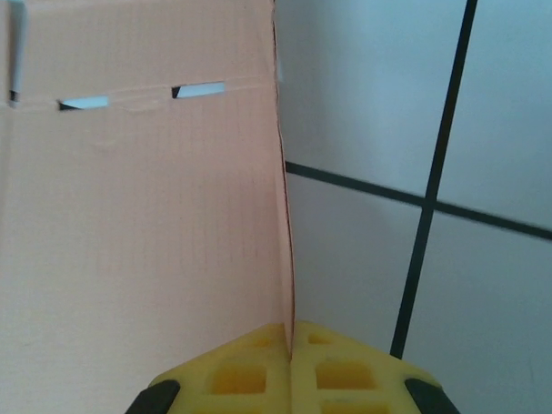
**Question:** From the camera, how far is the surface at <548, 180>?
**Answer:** The estimated depth of the surface at <548, 180> from the camera is 11.8 cm.

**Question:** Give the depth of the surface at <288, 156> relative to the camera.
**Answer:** From where the picture was taken, the surface at <288, 156> is about 12.8 cm away.

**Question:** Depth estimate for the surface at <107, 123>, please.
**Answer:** The camera is separated from the surface at <107, 123> by 13.5 cm.

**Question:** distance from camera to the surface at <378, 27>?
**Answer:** The camera sees the surface at <378, 27> at a depth of 13.6 cm.

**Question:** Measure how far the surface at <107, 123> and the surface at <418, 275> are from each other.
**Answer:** Straight-line distance, the surface at <107, 123> to the surface at <418, 275>: 12.3 cm.

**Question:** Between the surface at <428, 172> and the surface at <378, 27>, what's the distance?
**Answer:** The 3D distance between the surface at <428, 172> and the surface at <378, 27> comes to 6.0 cm.

